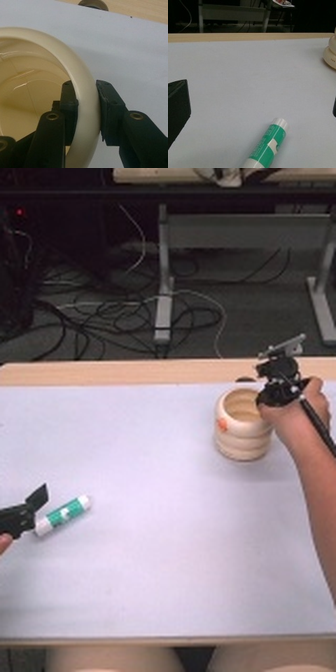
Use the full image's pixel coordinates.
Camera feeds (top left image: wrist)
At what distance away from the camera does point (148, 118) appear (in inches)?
2.83

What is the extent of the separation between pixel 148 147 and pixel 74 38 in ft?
0.540

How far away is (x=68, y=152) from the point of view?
0.076m

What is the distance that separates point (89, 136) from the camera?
79 mm

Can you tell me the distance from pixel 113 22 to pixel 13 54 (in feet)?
0.450

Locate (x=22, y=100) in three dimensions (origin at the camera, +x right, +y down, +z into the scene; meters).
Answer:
(-0.068, 0.018, 0.164)

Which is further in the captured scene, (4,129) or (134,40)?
(134,40)

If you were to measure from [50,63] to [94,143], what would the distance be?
0.090m

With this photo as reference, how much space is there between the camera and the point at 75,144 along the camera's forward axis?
0.077 meters

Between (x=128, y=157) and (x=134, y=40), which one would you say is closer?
(x=128, y=157)

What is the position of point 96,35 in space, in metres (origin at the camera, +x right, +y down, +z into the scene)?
(0.015, -0.063, 0.198)

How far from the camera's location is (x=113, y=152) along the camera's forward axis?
0.167 metres

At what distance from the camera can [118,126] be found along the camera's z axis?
0.251ft

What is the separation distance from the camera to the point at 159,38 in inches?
8.07

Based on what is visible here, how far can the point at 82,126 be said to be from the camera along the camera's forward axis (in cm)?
7.9

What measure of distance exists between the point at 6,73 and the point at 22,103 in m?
0.037

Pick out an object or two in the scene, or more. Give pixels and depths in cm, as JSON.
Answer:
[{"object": "cup", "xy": [12, 91], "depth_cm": 15.9}]

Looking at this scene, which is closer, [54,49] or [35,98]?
[54,49]
